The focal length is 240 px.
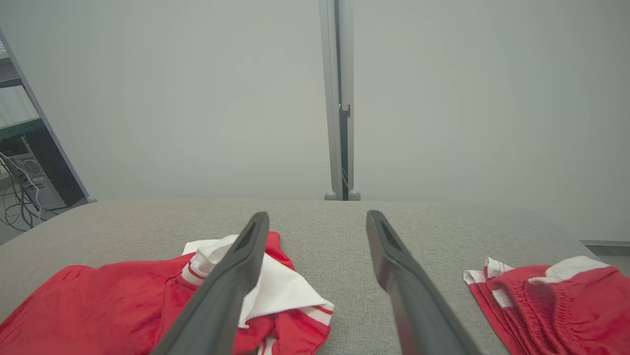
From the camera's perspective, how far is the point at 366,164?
0.725 meters

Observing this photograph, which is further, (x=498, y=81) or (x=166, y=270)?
(x=498, y=81)

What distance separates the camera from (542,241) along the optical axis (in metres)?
0.333

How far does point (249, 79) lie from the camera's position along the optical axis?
662 mm

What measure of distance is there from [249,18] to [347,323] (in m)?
0.674

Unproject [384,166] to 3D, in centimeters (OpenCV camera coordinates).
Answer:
(20.6, -3.2, 71.7)

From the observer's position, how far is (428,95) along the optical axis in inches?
24.12

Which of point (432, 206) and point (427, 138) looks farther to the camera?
point (427, 138)

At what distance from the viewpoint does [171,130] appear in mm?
755

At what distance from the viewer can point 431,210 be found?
42.6 centimetres

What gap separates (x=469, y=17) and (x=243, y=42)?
53.6 centimetres

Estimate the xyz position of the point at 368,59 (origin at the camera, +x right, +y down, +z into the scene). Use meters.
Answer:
(0.137, -0.293, 0.604)

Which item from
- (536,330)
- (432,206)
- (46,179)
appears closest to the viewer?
(536,330)

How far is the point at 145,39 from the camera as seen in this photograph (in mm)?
644

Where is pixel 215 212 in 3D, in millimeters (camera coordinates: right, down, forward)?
(-190, 67, 472)

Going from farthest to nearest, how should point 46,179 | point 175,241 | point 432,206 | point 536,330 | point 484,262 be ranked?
point 46,179
point 432,206
point 175,241
point 484,262
point 536,330

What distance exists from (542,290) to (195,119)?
814mm

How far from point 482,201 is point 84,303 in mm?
870

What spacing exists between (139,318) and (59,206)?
5.485 ft

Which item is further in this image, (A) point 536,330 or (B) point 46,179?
(B) point 46,179

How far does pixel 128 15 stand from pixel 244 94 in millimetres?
361

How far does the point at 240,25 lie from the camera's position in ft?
1.992

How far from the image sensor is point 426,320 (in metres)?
0.061
